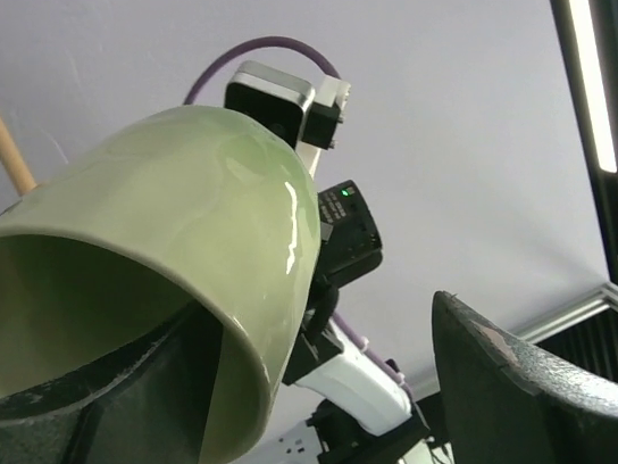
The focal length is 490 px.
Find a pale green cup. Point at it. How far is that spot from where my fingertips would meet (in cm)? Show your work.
Where the fingertips would meet: at (323, 301), depth ≈ 14.9 cm
Pale green cup: at (173, 221), depth ≈ 10.8 cm
Forward = object depth - fingertip depth = 10.8 - 14.9 = -4.1 cm
Right of the fingertips ≈ -3.3 cm
Down from the fingertips ≈ -2.3 cm
Total distance = √(forward² + right² + down²) = √((-4.1)² + (-3.3)² + (-2.3)²) = 5.7 cm
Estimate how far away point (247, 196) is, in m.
0.129
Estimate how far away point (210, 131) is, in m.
0.147
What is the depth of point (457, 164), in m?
0.813
